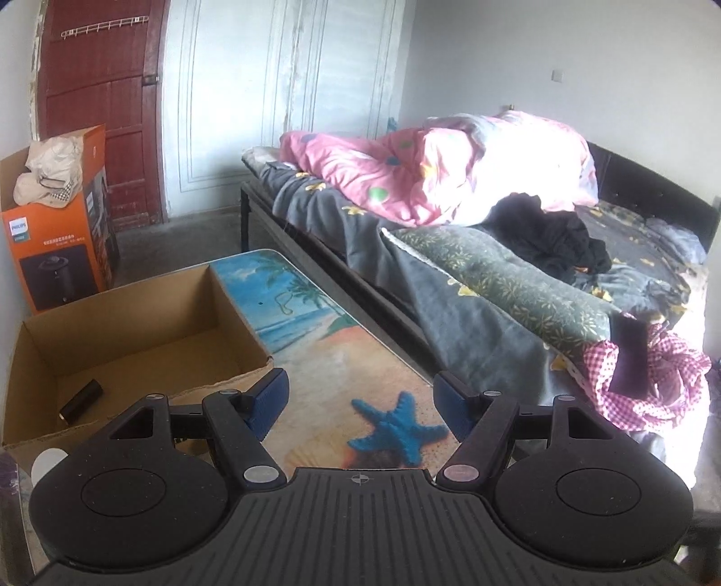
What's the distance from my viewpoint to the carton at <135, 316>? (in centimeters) 37.8 centimeters
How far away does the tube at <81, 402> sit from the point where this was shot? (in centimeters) 29.4 centimeters
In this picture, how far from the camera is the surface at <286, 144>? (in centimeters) 104.6 centimeters
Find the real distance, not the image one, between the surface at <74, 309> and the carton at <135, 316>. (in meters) 0.091 meters
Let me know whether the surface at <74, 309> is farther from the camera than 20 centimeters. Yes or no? Yes
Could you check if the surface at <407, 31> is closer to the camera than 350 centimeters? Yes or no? Yes
